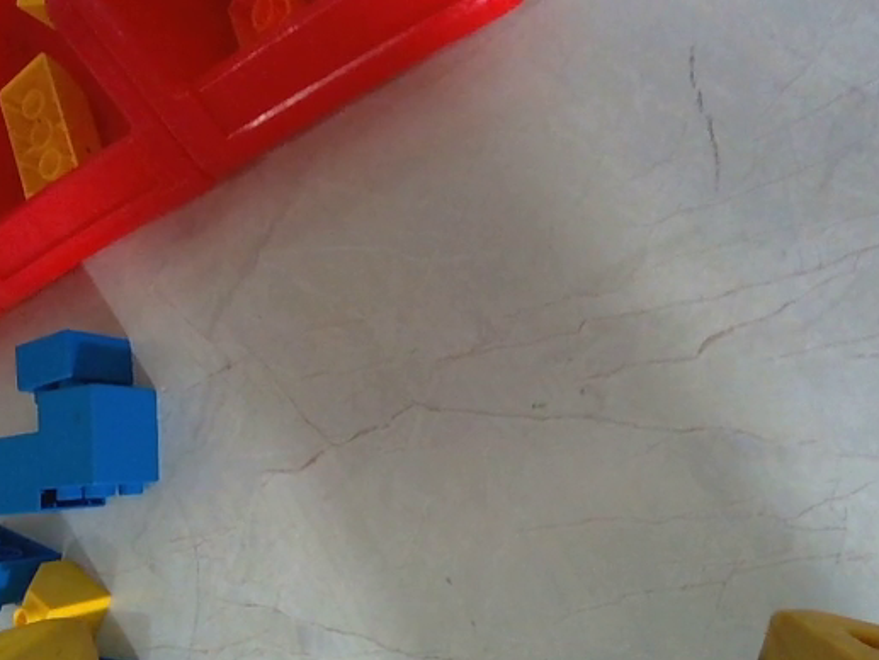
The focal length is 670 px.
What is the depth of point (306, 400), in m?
0.247
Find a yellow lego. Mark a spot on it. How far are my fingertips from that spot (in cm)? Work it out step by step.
Where the fingertips would meet: at (426, 652), depth ≈ 9.3 cm
Yellow lego: at (43, 104), depth ≈ 28.3 cm
Forward = object depth - fingertip depth = 28.3 - 9.3 = 19.0 cm
Right of the fingertips ≈ -16.1 cm
Down from the fingertips ≈ -16.1 cm
Distance = √(forward² + right² + down²) = √(19.0² + (-16.1)² + (-16.1)²) = 29.7 cm
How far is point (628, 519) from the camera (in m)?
0.196
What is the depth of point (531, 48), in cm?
21.9
